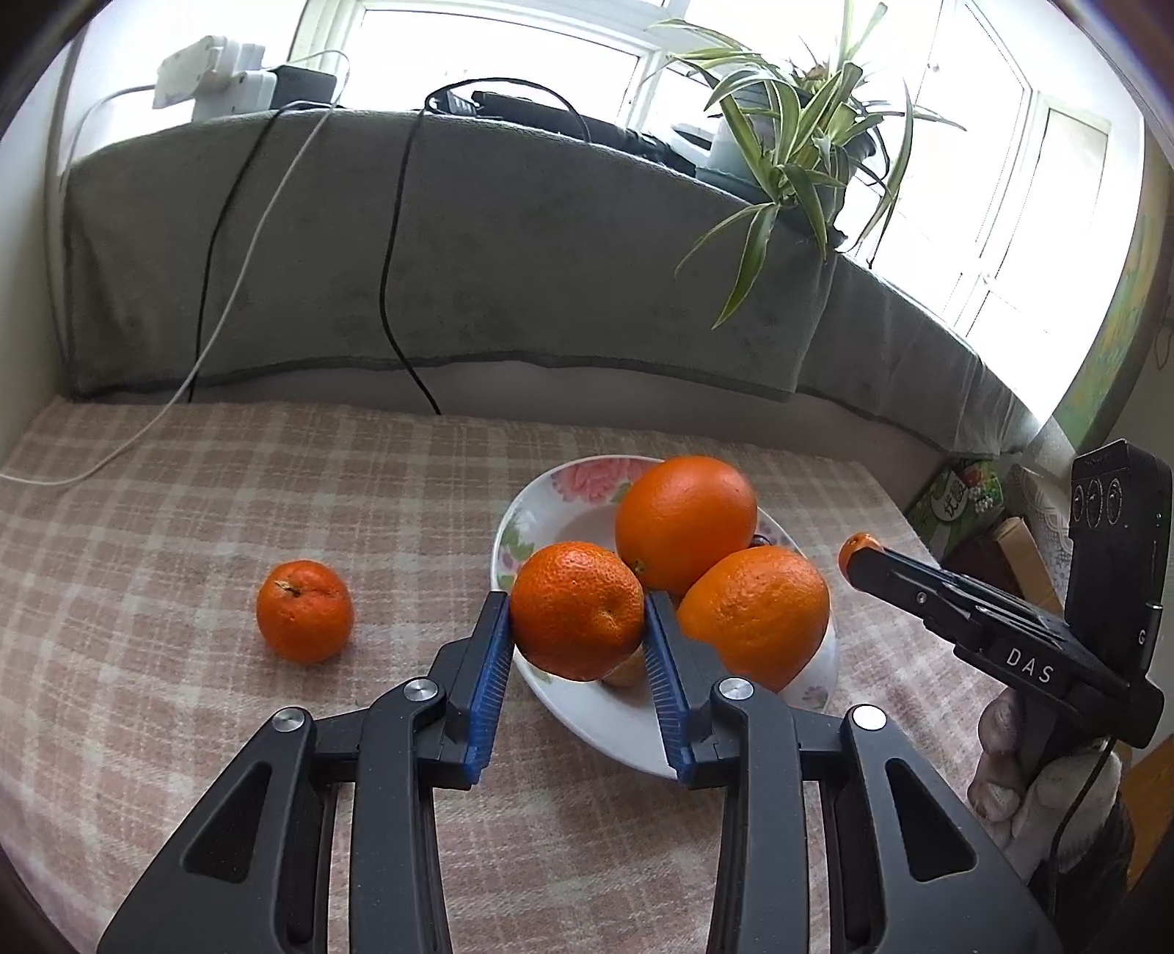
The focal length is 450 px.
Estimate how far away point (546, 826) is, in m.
0.13
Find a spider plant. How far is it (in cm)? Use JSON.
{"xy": [793, 147], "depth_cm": 14.5}
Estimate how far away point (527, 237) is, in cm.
26.2
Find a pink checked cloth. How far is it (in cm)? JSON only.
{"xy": [221, 500], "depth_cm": 18.8}
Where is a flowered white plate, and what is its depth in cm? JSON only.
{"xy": [540, 507], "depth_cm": 21.6}
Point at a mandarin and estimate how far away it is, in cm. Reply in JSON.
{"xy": [577, 611], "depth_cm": 10.2}
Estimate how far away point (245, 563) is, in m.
0.17
